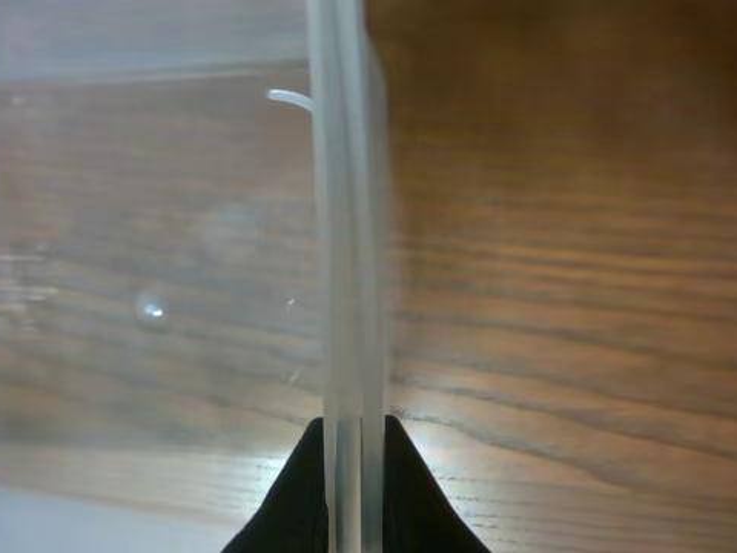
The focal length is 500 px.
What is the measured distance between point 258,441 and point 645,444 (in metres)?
0.150

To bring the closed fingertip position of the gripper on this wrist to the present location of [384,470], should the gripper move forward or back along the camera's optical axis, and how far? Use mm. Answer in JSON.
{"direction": "back", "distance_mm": 22}

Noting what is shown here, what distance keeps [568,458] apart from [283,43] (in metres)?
0.189

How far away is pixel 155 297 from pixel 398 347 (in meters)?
0.101

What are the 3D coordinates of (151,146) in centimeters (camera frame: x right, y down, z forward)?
(-8.6, -5.1, 19.2)

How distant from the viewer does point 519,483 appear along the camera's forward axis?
19.6 centimetres

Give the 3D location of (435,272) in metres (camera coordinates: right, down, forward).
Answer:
(0.025, -0.001, 0.188)

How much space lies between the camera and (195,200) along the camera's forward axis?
19.3 centimetres

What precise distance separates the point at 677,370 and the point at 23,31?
28.2cm

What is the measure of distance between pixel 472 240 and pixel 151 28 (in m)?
0.146

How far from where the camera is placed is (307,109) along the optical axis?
0.597ft

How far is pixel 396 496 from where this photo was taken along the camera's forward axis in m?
0.066

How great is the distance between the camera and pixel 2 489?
221 millimetres

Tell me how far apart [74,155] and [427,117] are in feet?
0.464

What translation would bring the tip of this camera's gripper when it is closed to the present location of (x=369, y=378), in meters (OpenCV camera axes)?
(0.004, 0.005, 0.100)

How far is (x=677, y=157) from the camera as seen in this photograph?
0.174m

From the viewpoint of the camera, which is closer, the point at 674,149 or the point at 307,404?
the point at 674,149

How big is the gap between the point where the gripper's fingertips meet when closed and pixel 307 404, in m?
0.109

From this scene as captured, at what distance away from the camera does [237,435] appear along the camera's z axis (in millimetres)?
206

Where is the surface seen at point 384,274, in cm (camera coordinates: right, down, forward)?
(0.6, -0.1, 18.9)

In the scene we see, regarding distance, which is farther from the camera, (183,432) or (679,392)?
(183,432)

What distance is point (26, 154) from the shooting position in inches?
7.79

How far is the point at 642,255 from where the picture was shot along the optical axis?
0.591ft

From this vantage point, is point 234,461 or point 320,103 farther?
point 234,461

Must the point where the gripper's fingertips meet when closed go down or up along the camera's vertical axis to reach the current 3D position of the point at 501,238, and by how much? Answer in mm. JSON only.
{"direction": "up", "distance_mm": 48}
